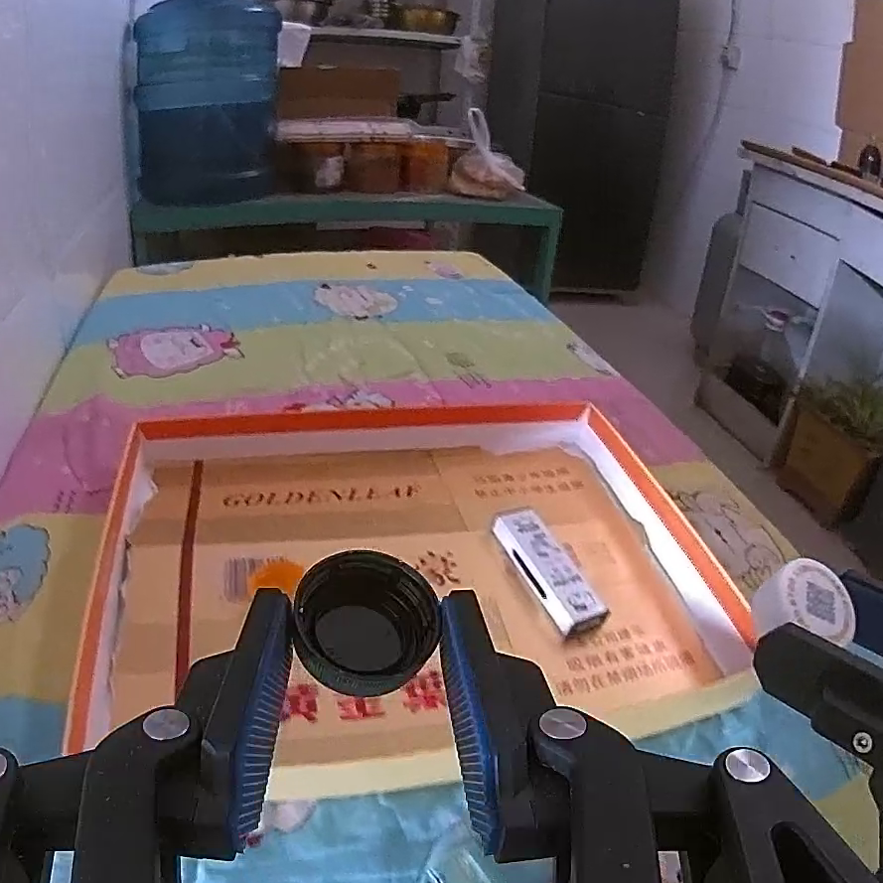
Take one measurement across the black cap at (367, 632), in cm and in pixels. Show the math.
Real size ≈ 3.1 cm
Endpoints: (364, 550), (371, 698)
Size in the image = √((371 − 364)² + (698 − 550)²) = 148 px
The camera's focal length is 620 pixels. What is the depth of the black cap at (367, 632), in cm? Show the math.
Distance from the camera = focal length × real size / size in the image = 620 × 3.1 / 148 = 13.0 cm
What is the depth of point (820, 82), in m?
1.309
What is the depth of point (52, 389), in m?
0.457
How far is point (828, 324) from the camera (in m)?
1.106
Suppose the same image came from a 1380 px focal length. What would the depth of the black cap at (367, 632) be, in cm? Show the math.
Distance from the camera = focal length × real size / size in the image = 1380 × 3.1 / 148 = 28.9 cm
